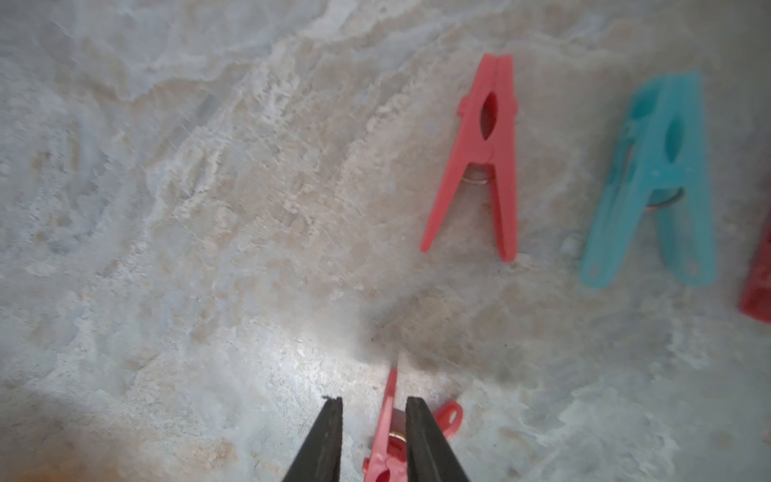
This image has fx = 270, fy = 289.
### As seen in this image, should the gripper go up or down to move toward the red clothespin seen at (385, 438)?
down

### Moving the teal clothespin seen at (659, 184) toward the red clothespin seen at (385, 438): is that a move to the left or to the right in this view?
left

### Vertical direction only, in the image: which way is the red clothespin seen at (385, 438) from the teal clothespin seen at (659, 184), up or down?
down

